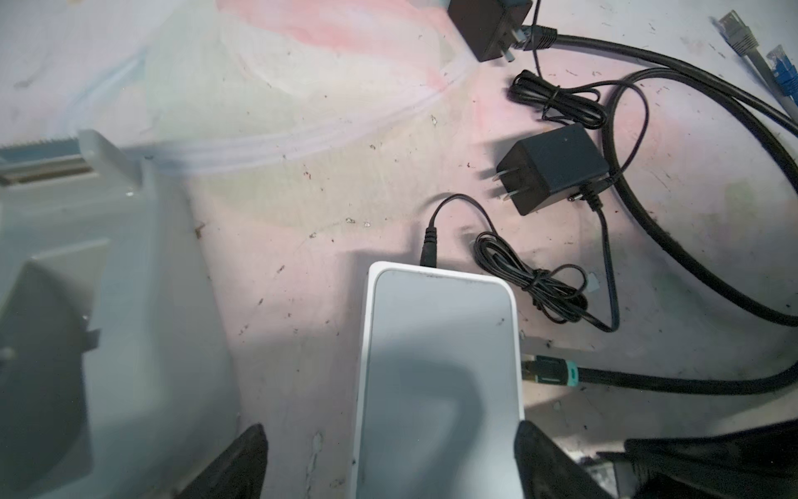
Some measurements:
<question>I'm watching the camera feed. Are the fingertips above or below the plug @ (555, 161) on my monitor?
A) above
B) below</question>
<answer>B) below</answer>
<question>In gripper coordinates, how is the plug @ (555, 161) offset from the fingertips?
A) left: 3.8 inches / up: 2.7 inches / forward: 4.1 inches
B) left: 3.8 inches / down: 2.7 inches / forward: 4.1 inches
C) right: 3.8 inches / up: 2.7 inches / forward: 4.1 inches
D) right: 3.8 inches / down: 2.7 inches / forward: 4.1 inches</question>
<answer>C) right: 3.8 inches / up: 2.7 inches / forward: 4.1 inches</answer>
